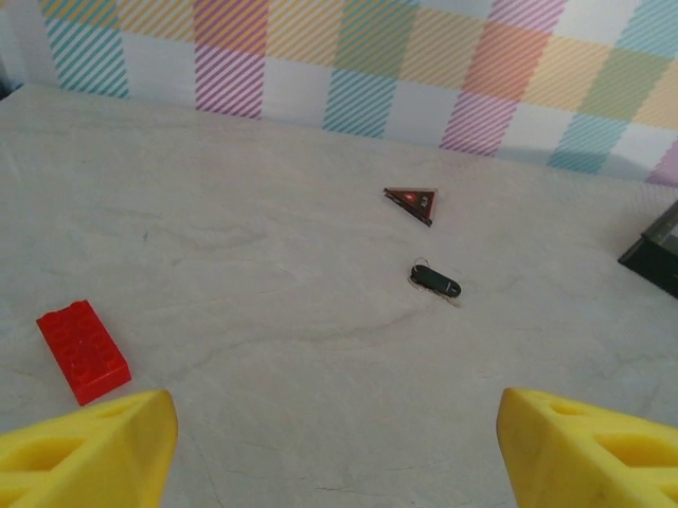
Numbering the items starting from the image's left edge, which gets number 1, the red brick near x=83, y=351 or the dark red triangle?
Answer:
The red brick.
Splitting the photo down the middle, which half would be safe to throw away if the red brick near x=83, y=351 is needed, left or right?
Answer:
Right.
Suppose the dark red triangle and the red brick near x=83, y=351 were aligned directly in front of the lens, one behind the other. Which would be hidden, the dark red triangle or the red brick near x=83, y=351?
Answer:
The dark red triangle.
